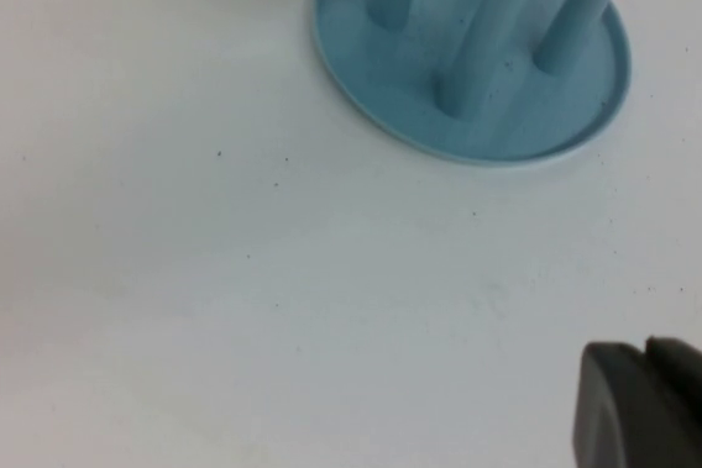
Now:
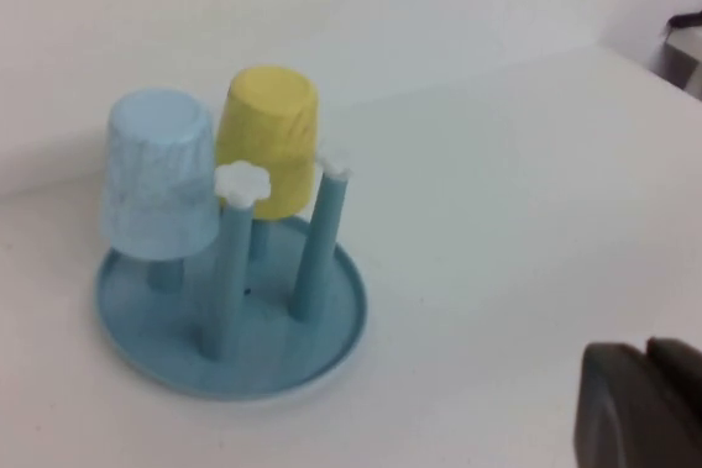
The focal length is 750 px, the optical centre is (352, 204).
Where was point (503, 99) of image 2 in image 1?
out of view
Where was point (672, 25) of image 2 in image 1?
out of view
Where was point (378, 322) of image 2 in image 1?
[642, 83]
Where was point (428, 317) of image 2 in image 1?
[700, 80]
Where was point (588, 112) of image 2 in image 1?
out of view
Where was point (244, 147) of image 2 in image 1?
out of view
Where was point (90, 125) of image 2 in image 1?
out of view
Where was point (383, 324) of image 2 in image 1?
[647, 84]
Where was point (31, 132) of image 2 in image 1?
out of view
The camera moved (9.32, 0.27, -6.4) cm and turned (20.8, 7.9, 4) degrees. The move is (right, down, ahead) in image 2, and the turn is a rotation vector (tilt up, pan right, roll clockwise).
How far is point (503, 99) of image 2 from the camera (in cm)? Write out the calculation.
In image 1: out of view, so can't triangulate
Depth: about 88.2 cm
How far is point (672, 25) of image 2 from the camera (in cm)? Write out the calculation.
In image 1: out of view, so can't triangulate
Depth: about 111.2 cm
